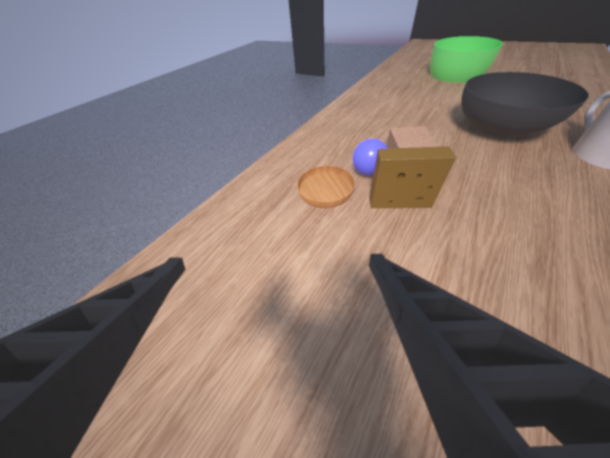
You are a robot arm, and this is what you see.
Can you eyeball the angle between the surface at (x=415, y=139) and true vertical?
90°.

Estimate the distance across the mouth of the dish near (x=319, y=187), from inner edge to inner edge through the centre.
8.8 centimetres.

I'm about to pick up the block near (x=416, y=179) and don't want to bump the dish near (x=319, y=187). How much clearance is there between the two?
2.4 centimetres.

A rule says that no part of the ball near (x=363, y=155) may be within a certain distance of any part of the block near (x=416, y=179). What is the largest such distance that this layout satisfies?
3.4 centimetres.

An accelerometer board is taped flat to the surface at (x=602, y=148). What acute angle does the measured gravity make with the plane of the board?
5°.

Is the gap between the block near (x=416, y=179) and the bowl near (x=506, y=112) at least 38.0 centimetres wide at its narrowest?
Nope.

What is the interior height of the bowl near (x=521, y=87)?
6.5 centimetres.

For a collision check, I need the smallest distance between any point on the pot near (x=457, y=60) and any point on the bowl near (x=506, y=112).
16.1 centimetres.

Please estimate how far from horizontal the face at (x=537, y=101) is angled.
56°.

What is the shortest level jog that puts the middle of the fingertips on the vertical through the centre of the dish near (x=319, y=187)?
22.6 centimetres.

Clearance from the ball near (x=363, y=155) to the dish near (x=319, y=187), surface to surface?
1.3 centimetres.

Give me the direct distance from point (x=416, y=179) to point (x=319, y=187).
14.2 centimetres.

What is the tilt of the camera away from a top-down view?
40°.

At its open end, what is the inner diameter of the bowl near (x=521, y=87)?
16.7 centimetres.

